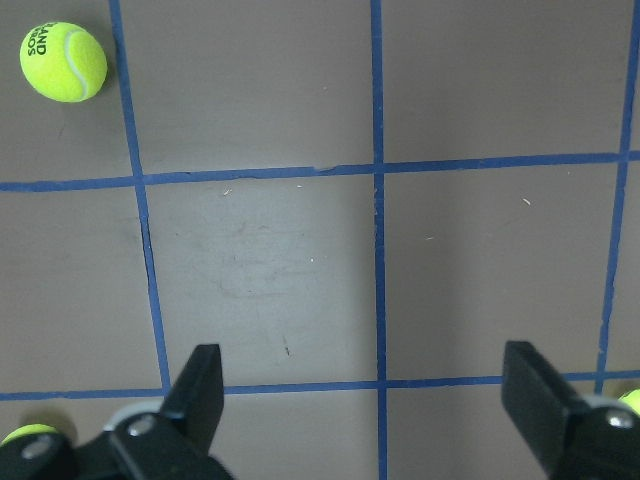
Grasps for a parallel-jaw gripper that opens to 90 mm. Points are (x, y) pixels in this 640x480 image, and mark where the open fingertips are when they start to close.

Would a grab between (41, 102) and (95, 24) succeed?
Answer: Yes

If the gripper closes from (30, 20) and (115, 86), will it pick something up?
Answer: Yes

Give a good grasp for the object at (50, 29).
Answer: [[63, 114], [72, 11]]

